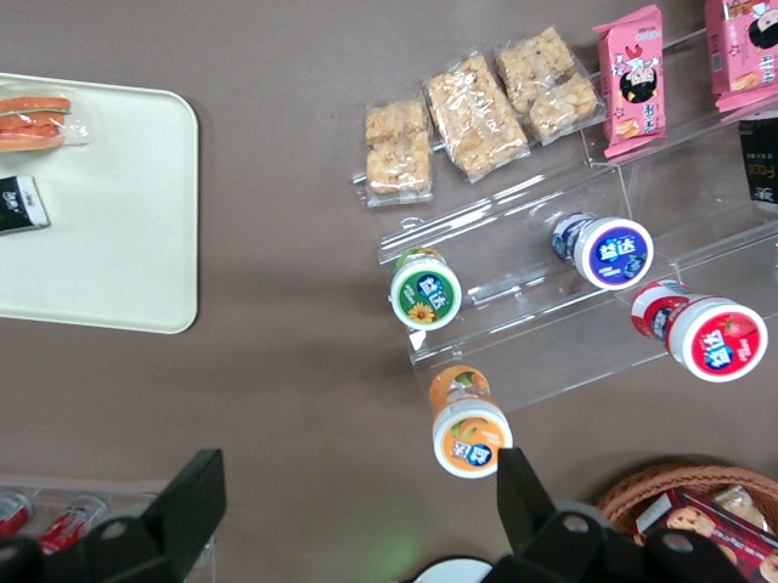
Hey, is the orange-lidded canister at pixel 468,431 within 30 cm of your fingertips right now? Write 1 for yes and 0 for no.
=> 1
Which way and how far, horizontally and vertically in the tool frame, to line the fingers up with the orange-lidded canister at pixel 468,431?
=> right by 6.0 cm and down by 6.3 cm
